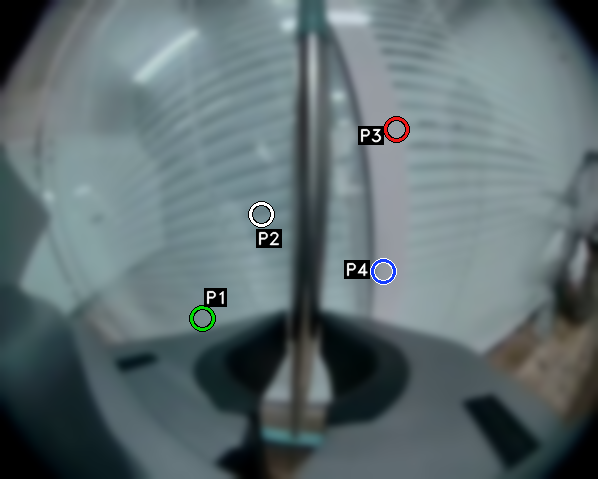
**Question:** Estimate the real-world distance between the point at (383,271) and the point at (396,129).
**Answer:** 6.0 inches

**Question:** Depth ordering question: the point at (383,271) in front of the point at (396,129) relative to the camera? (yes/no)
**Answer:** no

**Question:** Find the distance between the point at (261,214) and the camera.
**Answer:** 6.3 inches

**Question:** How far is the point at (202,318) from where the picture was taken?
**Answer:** 9.3 inches

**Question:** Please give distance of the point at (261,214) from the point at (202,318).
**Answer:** 9.3 inches

